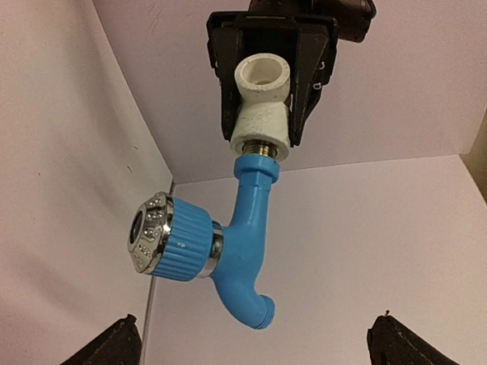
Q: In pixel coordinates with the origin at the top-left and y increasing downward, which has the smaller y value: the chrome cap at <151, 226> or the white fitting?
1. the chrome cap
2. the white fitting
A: 2
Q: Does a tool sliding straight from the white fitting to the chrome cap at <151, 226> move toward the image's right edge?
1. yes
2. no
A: 2
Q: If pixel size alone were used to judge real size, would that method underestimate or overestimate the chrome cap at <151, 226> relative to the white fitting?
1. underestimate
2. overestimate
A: 2
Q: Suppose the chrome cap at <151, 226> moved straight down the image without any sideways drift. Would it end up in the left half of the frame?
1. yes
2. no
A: 1
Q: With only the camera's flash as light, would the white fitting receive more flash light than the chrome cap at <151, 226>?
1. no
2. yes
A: 1
